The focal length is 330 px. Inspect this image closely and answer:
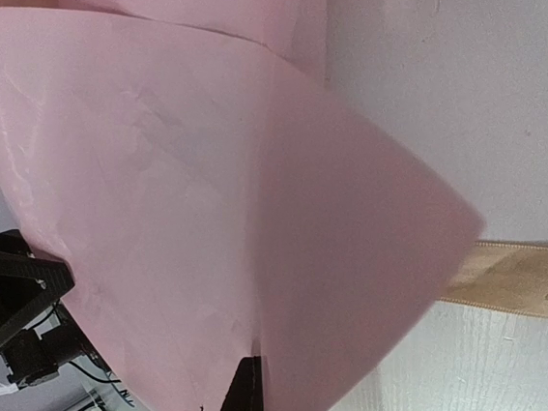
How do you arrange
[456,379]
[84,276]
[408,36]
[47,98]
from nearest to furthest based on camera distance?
[408,36] < [456,379] < [47,98] < [84,276]

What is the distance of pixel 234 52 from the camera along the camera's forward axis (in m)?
0.128

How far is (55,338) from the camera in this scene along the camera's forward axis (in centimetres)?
42.6

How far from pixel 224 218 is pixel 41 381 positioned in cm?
51.5

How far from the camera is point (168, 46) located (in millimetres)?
137

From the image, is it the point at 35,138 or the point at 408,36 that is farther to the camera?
the point at 35,138

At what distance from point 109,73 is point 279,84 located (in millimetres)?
91

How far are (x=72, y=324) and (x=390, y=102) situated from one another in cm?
56.7

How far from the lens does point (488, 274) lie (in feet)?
0.340

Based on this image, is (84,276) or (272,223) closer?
(272,223)

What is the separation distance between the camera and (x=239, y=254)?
0.483ft

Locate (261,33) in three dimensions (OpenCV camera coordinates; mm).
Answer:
(-5, -69, 122)

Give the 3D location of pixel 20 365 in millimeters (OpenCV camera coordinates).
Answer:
(-376, 241, 357)

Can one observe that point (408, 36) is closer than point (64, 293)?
Yes

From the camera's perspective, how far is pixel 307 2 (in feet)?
0.366

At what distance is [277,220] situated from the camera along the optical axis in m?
0.138

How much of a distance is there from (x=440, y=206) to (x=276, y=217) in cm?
6.5

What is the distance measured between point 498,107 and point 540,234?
45mm

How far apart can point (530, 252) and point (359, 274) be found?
0.067 metres

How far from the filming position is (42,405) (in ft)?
1.813

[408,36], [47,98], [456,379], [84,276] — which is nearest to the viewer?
[408,36]

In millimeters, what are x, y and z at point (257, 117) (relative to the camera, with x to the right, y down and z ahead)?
(-7, -36, 133)

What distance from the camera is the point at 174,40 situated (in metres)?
0.136
